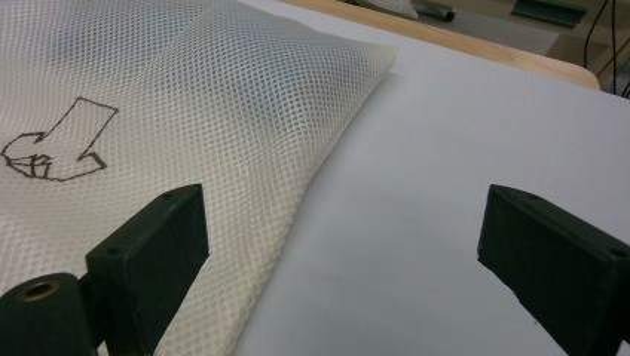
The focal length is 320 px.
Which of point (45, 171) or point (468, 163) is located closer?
point (45, 171)

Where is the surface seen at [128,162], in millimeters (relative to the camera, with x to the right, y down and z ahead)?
(-106, -9, 184)

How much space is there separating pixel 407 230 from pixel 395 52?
169 millimetres

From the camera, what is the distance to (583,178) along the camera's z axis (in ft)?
0.716

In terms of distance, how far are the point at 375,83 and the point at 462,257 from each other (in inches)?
5.49

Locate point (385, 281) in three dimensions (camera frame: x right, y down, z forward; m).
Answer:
(0.035, 0.050, 0.157)

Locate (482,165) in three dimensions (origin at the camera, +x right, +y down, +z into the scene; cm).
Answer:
(11.2, -0.8, 21.6)

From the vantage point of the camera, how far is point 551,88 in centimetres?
29.1

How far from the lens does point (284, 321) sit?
0.139m

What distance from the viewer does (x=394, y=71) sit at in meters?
0.280

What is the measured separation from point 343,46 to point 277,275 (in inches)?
6.85

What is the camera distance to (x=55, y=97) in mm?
207

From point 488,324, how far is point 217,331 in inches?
4.75

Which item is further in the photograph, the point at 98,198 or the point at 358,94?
the point at 358,94

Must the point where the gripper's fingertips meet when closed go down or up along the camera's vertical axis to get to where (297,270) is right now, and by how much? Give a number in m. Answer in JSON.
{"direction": "down", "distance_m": 0.038}

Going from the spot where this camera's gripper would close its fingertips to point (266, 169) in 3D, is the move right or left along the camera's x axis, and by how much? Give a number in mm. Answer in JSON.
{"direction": "left", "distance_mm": 36}

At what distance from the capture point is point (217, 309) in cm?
13.7

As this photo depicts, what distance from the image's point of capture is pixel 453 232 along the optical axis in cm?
17.9

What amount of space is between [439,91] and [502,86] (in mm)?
66

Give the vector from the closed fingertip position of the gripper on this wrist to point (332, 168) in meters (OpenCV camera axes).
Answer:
(0.002, -0.012, 0.088)

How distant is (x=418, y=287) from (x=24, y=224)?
0.191 meters

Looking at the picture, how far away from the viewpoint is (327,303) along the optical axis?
148 millimetres

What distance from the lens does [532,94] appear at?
0.281 m

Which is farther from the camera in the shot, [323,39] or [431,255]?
[323,39]

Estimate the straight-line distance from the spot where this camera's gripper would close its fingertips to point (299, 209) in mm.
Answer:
67
